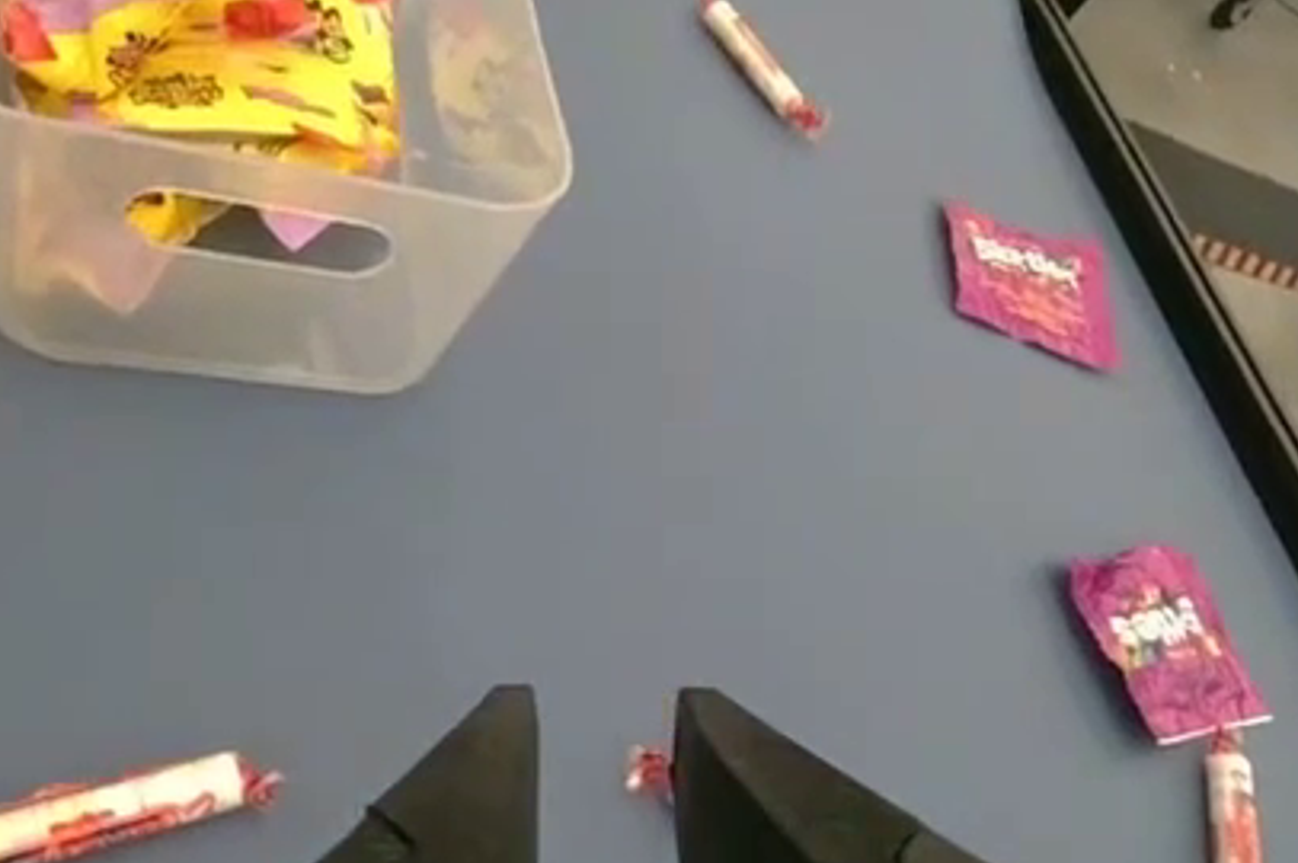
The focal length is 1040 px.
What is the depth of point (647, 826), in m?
0.263
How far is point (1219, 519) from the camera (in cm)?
43.1
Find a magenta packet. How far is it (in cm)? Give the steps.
Position in the image: (1136, 589)
Edge pixels: (1120, 553), (1208, 734)
Size in pixels = √((1208 - 1120)² + (734 - 553)²) = 201 px
True size ≈ 6.9 cm
Distance from the camera = focal length · true size / size in pixels = 1040 · 6.9 / 201 = 35.7 cm
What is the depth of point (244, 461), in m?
0.272
